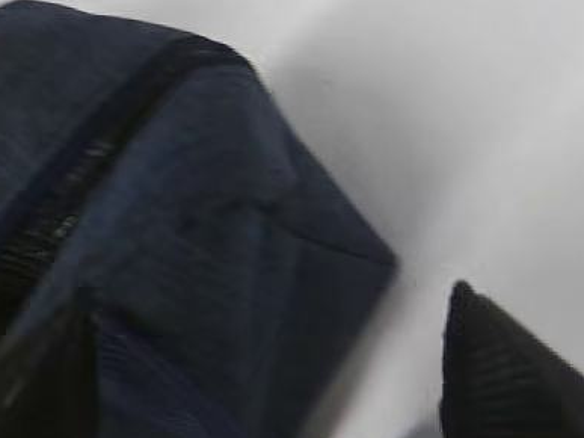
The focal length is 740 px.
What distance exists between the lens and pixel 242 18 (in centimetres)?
40.7

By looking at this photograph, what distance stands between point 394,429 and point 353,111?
0.491 ft

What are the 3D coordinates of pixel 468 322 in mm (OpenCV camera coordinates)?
(25, 15, 108)

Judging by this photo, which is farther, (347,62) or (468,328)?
(347,62)

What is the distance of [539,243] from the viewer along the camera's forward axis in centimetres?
31.3

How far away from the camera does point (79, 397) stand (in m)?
0.110

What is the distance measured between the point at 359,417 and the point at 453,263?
0.077 meters

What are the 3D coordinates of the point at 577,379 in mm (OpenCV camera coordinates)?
(35, 20, 94)

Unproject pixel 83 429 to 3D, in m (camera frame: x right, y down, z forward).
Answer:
(-0.031, 0.032, 0.113)

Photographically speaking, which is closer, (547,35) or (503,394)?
(503,394)

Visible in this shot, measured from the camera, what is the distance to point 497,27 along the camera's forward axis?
346mm

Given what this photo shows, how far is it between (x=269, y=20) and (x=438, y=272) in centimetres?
16.9

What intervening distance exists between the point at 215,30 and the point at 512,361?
0.347 metres

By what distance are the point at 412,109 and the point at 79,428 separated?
270 millimetres

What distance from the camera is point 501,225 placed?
321mm

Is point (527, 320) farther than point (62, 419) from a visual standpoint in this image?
Yes

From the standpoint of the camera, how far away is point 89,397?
0.116 m

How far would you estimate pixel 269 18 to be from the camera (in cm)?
40.0

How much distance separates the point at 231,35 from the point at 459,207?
16.4cm

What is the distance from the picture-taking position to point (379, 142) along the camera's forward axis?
1.159ft

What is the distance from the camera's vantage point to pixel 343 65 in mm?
373
